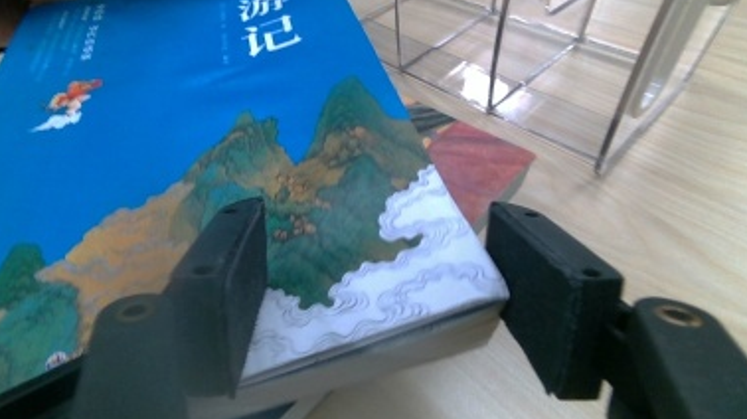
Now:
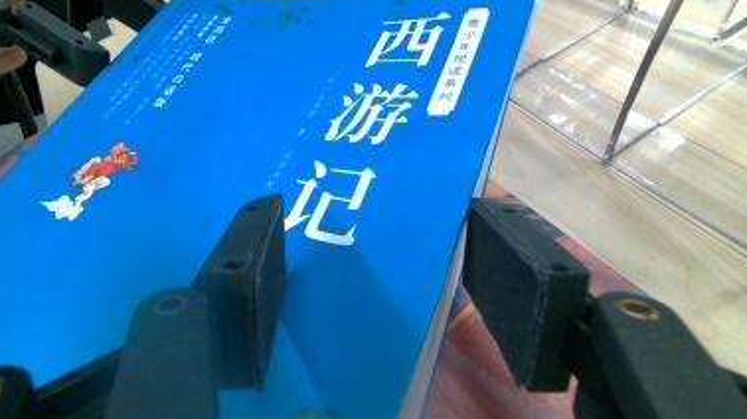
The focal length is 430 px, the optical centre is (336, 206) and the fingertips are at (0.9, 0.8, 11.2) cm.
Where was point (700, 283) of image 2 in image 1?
[560, 183]
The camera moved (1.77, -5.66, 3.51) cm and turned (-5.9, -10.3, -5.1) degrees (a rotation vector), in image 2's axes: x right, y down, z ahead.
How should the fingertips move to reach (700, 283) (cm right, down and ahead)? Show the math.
Match in image 1: (560, 183)
Lens distortion: small
Corrected for the turn = (560, 183) rotated by (5.9, 10.3, 5.1) degrees = (676, 159)
Parallax in y = 159 - 283 = -124 px
Pixels from centre = 159 - 206 = -47 px
Depth = (focal length × move down - pixels from centre × move ahead) / parallax = (430 × (-5.66) - (-47) × 3.51) / (-124) = (-2433.8 - (-164.97)) / (-124) = -2268.83 / (-124) = 18.3 cm
Right of the camera ≈ 15.7 cm
Down from the camera ≈ 3.3 cm
Offset = (right, down, depth) - fingertips = (15.7, 3.3, 18.3) - (0.9, 0.8, 11.2) = (14.8, 2.5, 7.1) cm
If I closed now, would that point be between the fingertips? no
